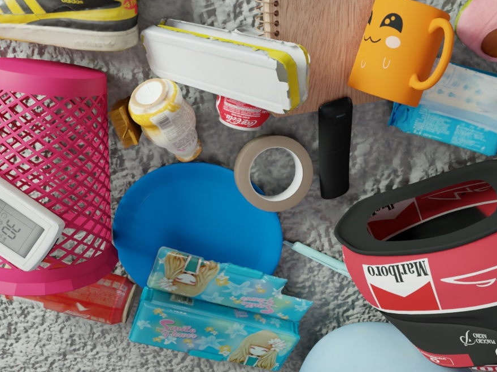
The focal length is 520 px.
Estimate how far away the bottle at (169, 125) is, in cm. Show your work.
Edges: (140, 84), (199, 154)
Real size: about 10.7 cm
Size in the image = sqrt((199 - 140)^2 + (154 - 84)^2) = 92 px
Depth = focal length * real size / size in the image = 520 * 10.7 / 92 = 60.5 cm
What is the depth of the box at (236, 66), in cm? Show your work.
Edges: (144, 46), (308, 84)
Real size: about 17.7 cm
Size in the image = sqrt((308 - 144)^2 + (84 - 46)^2) = 168 px
Depth = focal length * real size / size in the image = 520 * 17.7 / 168 = 54.8 cm
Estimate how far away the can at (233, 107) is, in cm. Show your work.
Edges: (237, 28), (248, 130)
Real size: about 11.8 cm
Size in the image = sqrt((248 - 237)^2 + (130 - 28)^2) = 103 px
Depth = focal length * real size / size in the image = 520 * 11.8 / 103 = 59.6 cm
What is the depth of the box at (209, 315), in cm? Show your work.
Edges: (140, 296), (299, 335)
Real size: about 22.3 cm
Size in the image = sqrt((299 - 140)^2 + (335 - 296)^2) = 164 px
Depth = focal length * real size / size in the image = 520 * 22.3 / 164 = 70.7 cm
